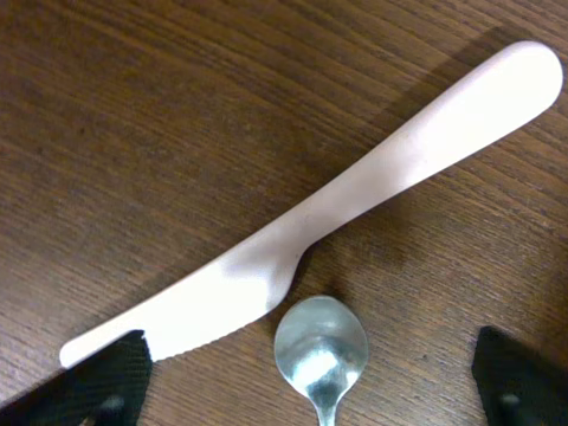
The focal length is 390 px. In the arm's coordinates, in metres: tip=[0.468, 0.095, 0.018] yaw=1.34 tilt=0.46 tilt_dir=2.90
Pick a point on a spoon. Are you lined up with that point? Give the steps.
Spoon: at (320, 339)
Where the gripper would land: (312, 333)
Offset right in the picture ≈ 0.002 m
Offset up in the picture ≈ -0.001 m
Picture right, in the arm's axes = (cos(yaw), sin(yaw)) = (cos(1.34), sin(1.34)) = (0.229, 0.973)
Picture up, in the arm's axes = (-sin(yaw), cos(yaw)) = (-0.973, 0.229)
Move = offset right × picture right + offset up × picture up = 0.002 × (0.229, 0.973) + (-0.001) × (-0.973, 0.229) = (0.001, 0.002) m
Goal = tip + move = (0.468, 0.095) + (0.001, 0.002) = (0.469, 0.097) m
Length of the move = √(0.001² + 0.002²) = 0.002 m
Lined up (within 0.02 m)? 0.002 < 0.02, so yes
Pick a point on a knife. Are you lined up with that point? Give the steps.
Knife: at (504, 94)
Where the gripper would land: (312, 333)
Offset right in the picture ≈ 0.058 m
Offset up in the picture ≈ 0.071 m
Picture right, in the arm's axes = (cos(yaw), sin(yaw)) = (cos(1.34), sin(1.34)) = (0.229, 0.973)
Picture up, in the arm's axes = (-sin(yaw), cos(yaw)) = (-0.973, 0.229)
Move = offset right × picture right + offset up × picture up = 0.058 × (0.229, 0.973) + 0.071 × (-0.973, 0.229) = (-0.056, 0.073) m
Goal = tip + move = (0.468, 0.095) + (-0.056, 0.073) = (0.412, 0.168) m
Length of the move = √((-0.056)² + 0.073²) = 0.092 m
Lined up (within 0.02 m)? 0.092 ≥ 0.02, so no
